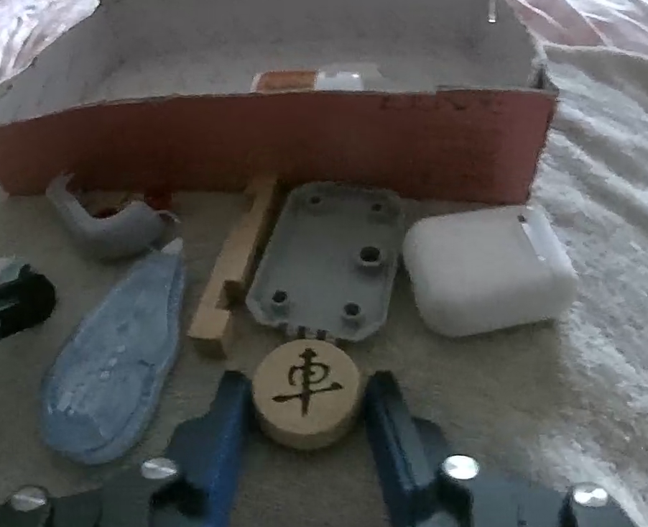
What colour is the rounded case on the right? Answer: The rounded case on the right is white.
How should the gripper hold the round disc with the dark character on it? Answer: Grip gently by its opposite sides.
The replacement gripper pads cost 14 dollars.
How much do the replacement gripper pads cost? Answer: The replacement gripper pads cost 14 dollars.
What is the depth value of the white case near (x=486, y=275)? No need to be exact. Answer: 123 millimeters
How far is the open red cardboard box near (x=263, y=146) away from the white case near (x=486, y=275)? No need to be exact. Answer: 91 millimeters
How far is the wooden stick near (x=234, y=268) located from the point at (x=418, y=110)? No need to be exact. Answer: 80 millimeters
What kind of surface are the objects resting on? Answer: They are resting on a soft, light-coloured cloth or blanket.
